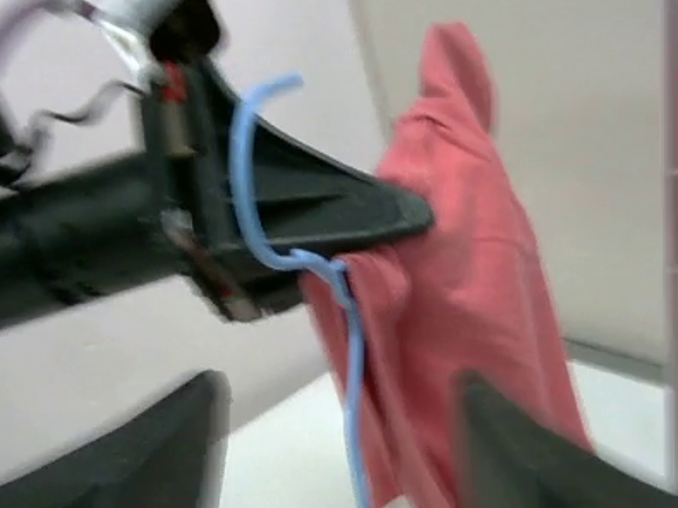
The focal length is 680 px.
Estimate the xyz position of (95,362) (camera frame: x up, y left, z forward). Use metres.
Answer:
(-0.126, 0.281, 0.785)

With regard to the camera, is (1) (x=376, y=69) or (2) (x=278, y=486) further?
(1) (x=376, y=69)

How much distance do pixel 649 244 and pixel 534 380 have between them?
470 millimetres

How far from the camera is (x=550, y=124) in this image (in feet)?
2.469

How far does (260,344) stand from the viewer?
89.8 cm

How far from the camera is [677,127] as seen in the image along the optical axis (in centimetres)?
38.6

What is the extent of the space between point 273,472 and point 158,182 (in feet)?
1.808

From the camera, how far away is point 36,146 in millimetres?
293

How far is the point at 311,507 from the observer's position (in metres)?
0.676

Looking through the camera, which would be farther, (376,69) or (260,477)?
(376,69)

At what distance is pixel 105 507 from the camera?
0.263 feet

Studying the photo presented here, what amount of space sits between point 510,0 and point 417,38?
0.498 feet

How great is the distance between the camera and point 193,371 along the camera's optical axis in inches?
33.59

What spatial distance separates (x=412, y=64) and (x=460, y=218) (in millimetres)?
632

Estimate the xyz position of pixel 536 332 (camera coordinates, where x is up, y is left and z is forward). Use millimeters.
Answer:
(-37, -94, 318)

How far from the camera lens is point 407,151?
1.042ft

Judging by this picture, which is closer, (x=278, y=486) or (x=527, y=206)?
(x=278, y=486)

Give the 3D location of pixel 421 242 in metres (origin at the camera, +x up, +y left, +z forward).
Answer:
(0.004, -0.034, 0.280)

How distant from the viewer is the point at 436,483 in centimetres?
27.4

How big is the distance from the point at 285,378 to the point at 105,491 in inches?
33.76

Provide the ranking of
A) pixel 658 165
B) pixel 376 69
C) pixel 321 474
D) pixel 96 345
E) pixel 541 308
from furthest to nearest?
pixel 376 69
pixel 96 345
pixel 321 474
pixel 658 165
pixel 541 308

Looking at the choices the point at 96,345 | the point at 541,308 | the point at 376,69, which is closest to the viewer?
the point at 541,308

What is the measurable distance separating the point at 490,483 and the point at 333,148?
83.0 centimetres
